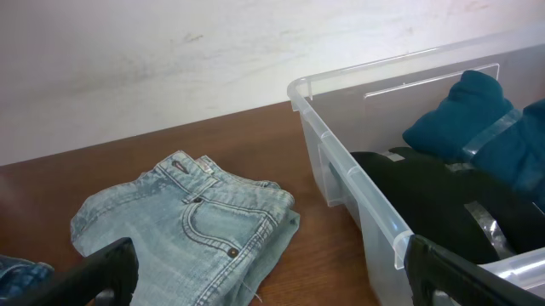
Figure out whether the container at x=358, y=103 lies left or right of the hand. Right, no doubt.
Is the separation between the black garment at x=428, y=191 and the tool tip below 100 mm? no
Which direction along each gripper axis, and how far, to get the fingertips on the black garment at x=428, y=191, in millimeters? It's 137 mm right, 65 mm down and 133 mm forward.
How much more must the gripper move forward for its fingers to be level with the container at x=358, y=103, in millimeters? 281 mm.
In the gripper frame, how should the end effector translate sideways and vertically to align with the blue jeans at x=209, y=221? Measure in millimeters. The in-plane displacement from the gripper axis to the blue jeans at x=209, y=221 amounts to 70 mm left and 126 mm down.
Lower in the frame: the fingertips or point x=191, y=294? Point x=191, y=294 is lower in the frame.
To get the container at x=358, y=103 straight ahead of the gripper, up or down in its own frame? For pointing at the container at x=358, y=103, the required vertical shift in the tool frame is down.
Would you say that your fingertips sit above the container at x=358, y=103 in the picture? No.
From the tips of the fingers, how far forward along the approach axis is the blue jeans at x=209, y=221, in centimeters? About 16.6 cm, forward only.
